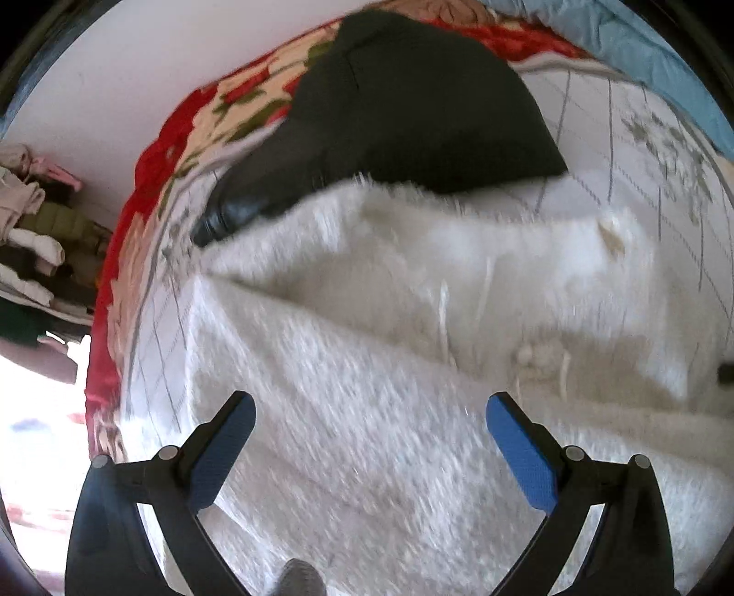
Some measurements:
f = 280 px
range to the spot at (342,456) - 14 cm
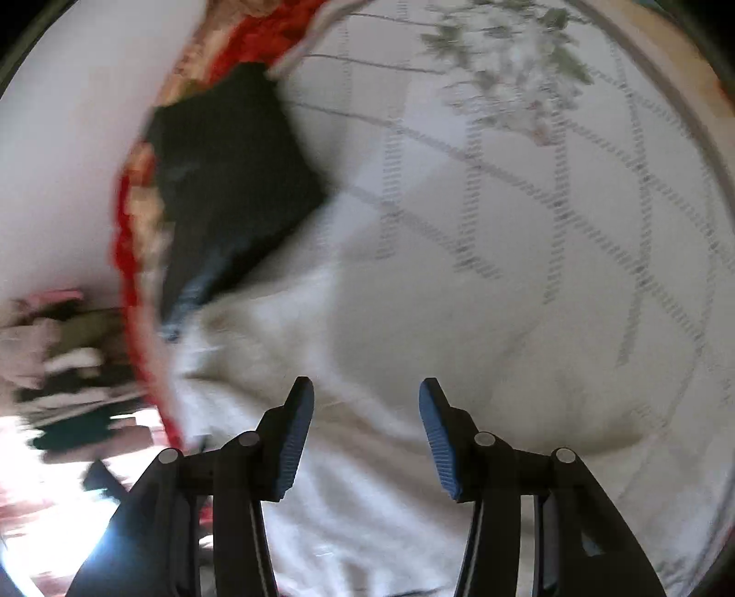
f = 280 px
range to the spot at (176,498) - 5 cm
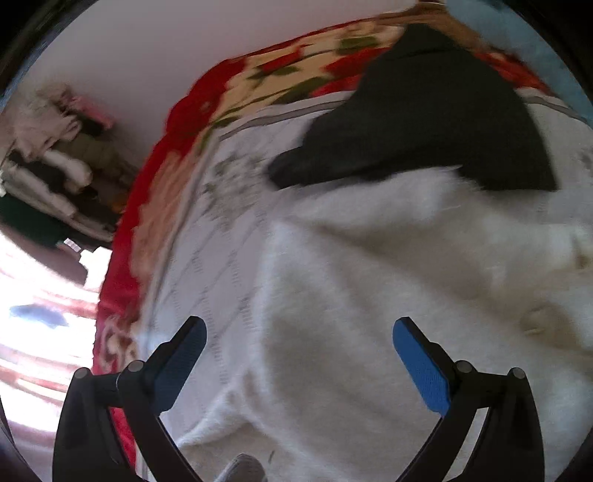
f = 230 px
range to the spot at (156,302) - 31 cm
